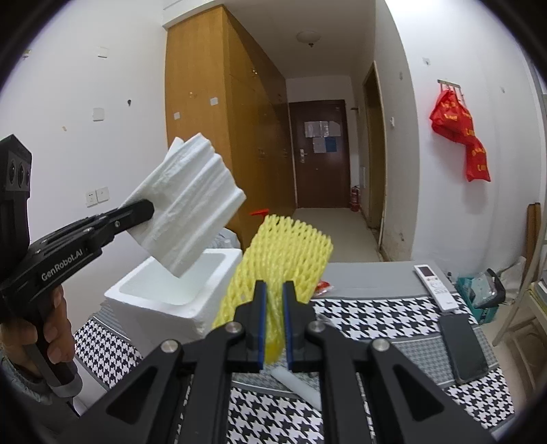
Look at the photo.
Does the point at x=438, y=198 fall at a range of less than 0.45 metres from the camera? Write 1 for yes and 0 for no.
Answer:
0
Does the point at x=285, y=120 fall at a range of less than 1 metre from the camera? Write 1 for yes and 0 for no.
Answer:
0
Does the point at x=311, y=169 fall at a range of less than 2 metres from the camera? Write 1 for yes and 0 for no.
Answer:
0
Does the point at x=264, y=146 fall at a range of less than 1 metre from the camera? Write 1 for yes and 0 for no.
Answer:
0
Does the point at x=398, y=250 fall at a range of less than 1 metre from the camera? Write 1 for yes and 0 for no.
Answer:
0
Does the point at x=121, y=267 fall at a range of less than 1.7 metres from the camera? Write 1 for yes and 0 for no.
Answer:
1
